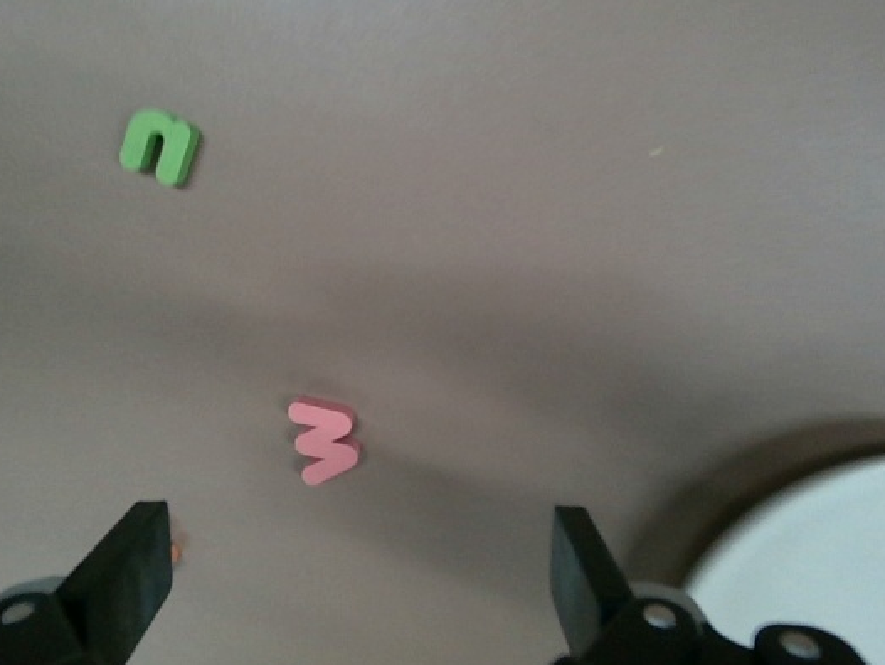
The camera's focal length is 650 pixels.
Input: For alignment with the beige plate seen at (835, 561), how much vertical motion in the tool frame does the gripper need? Answer in a sentence.
Output: The up/down move of the end effector in its own frame that lines it up with the beige plate seen at (835, 561) is 2.4 inches down.
Input: After a 1.4 inches push forward along its pointing axis, is the end effector still shy of the beige plate seen at (835, 561)? Reply YES or NO.
Output: YES
Input: By how much, and which way, is the beige plate seen at (835, 561) off to the side of the gripper? Answer in a sentence.
Output: The left/right gap between the gripper fingers and the beige plate seen at (835, 561) measures 7.2 inches right.
